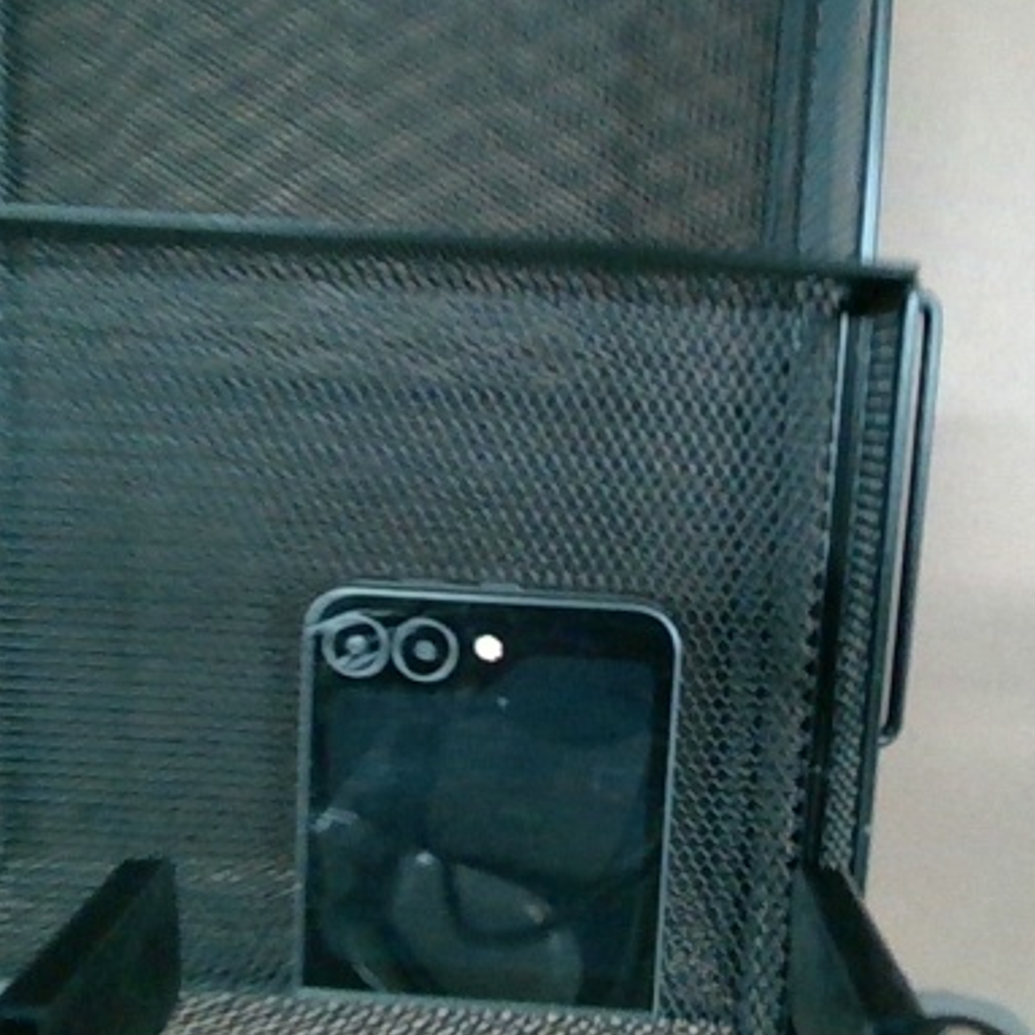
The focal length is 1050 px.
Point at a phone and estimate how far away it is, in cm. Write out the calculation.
Location: (487, 725)
Edges: (470, 997), (495, 590)
Size in the image = sqrt((495 - 470)^2 + (997 - 590)^2) = 408 px
Actual size: about 8.3 cm
Depth = focal length * actual size / size in the image = 1050 * 8.3 / 408 = 21.4 cm
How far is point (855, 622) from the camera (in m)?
0.201
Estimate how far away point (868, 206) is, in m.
0.201
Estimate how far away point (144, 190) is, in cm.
32.7
